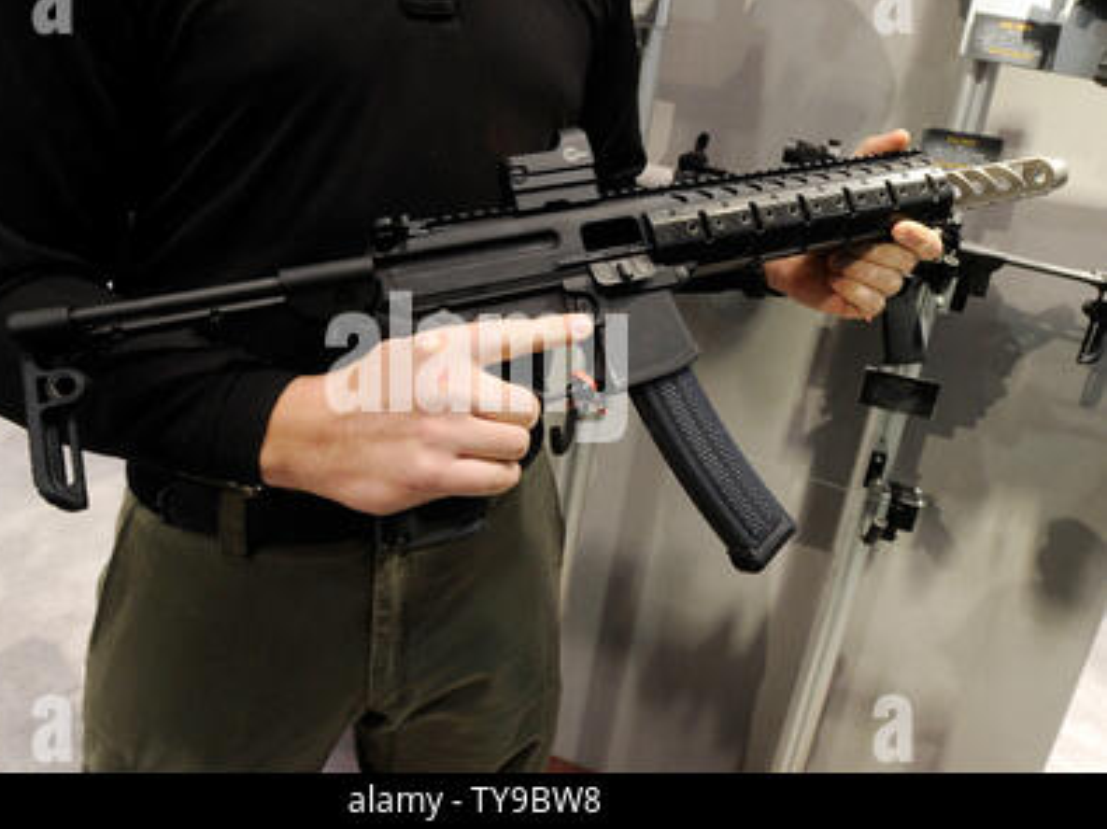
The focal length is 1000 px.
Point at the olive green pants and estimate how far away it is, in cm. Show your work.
Pixel: (332, 648)
Endpoints: (91, 665), (556, 631)
Size in the image = sqrt((556 - 91)^2 + (665 - 631)^2) = 466 px
True size ≈ 35.0 cm
Distance from the camera = focal length * true size / size in the image = 1000 * 35.0 / 466 = 75.1 cm
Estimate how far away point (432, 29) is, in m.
0.670
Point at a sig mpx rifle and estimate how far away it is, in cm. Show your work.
Pixel: (564, 275)
Endpoints: (26, 368), (1060, 183)
Size in the image = sqrt((1060 - 26)^2 + (368 - 183)^2) = 1050 px
True size ≈ 81.6 cm
Distance from the camera = focal length * true size / size in the image = 1000 * 81.6 / 1050 = 77.7 cm
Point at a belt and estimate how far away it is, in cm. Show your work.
Pixel: (292, 516)
Endpoints: (135, 497), (477, 530)
Size in the image = sqrt((477 - 135)^2 + (530 - 497)^2) = 344 px
True size ≈ 24.5 cm
Distance from the camera = focal length * true size / size in the image = 1000 * 24.5 / 344 = 71.2 cm
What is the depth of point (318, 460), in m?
0.603
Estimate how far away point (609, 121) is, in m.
0.883
